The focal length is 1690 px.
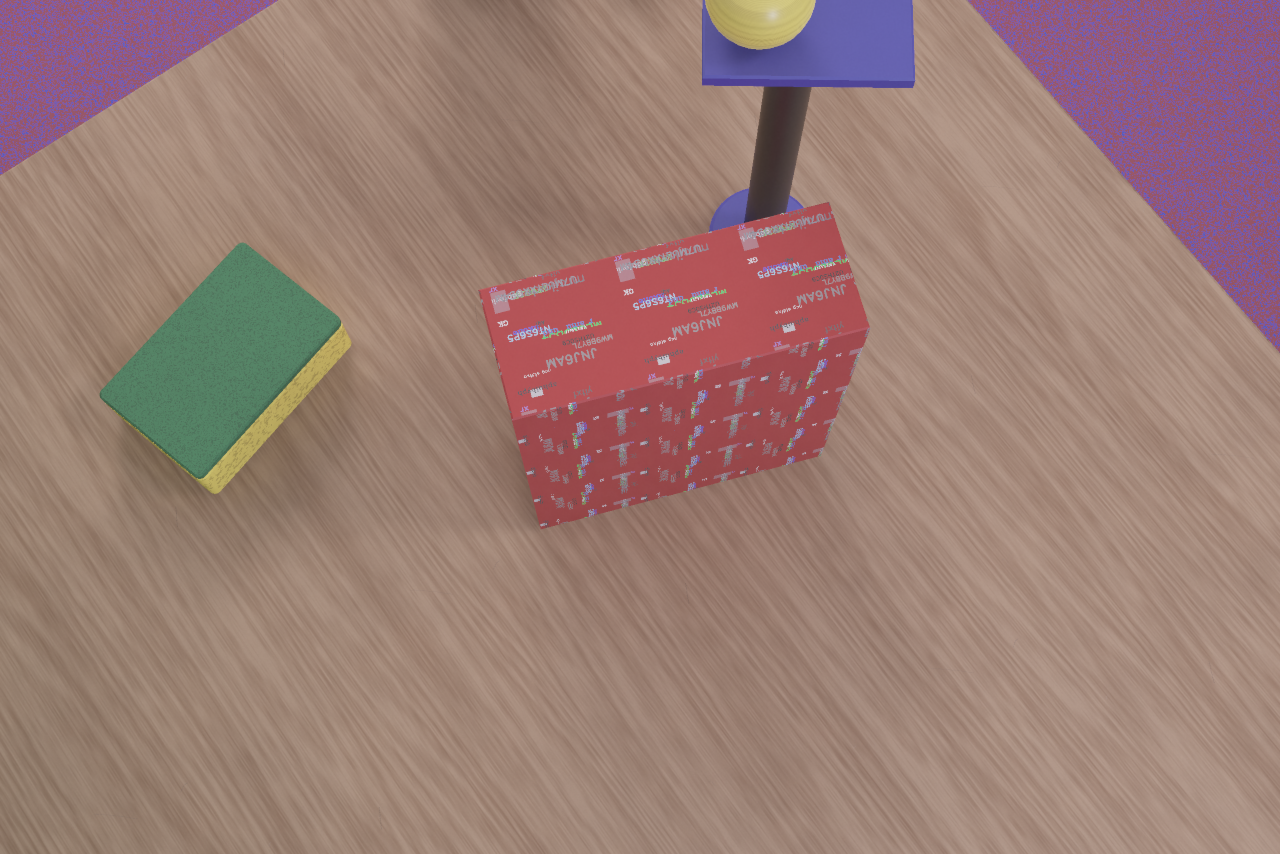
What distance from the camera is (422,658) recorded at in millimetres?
877

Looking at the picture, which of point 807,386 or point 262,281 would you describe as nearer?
point 807,386

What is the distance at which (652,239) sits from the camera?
94.1cm

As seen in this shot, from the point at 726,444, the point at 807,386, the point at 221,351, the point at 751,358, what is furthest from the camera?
the point at 221,351

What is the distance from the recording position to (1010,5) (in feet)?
6.12

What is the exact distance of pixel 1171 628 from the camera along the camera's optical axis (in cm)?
88.1

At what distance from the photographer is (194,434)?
87.0 centimetres

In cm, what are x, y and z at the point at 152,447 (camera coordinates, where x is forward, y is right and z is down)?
(90.9, -26.2, 1.1)

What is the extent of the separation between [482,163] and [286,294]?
0.14m

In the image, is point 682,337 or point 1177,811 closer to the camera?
point 682,337

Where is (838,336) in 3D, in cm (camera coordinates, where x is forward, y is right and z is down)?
(70.7, 8.3, -3.8)

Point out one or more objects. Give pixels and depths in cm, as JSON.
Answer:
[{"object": "box", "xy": [677, 362], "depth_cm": 70.4}]

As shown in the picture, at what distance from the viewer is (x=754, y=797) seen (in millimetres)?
857

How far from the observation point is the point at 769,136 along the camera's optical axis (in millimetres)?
796

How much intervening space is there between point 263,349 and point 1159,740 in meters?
0.50

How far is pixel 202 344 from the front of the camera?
88.3cm

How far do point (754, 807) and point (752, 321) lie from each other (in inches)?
10.98

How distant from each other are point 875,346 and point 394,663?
30.9cm
